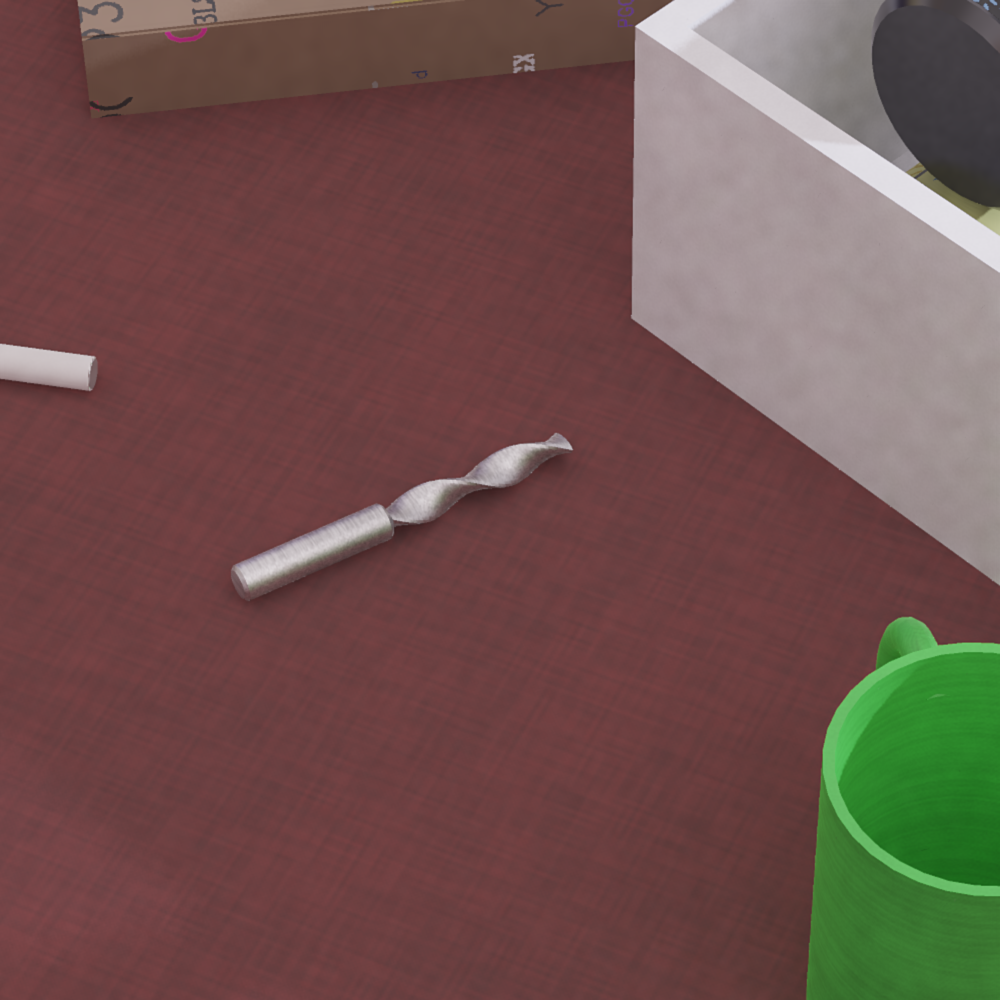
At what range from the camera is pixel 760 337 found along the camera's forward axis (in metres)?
1.242

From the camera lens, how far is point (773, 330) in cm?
123.4

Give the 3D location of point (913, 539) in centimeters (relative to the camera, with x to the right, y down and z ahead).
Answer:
(12.2, 1.2, 122.9)

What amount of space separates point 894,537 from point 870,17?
0.539 ft

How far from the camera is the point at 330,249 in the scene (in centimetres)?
131.4

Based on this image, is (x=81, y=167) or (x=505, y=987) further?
(x=81, y=167)

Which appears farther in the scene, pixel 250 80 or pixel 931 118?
pixel 250 80

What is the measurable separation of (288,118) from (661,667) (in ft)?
0.852

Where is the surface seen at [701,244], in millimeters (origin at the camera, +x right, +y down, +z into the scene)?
(60, -76, 1238)

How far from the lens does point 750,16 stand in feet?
4.014

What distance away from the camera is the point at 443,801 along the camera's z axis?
1.166m

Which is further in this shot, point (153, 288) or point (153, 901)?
point (153, 288)

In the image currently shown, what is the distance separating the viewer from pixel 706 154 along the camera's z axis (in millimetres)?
1210

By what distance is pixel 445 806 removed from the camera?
1165 mm

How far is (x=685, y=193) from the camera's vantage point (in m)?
1.230

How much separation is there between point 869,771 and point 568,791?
0.113 m

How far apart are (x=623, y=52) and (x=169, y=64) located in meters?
0.149
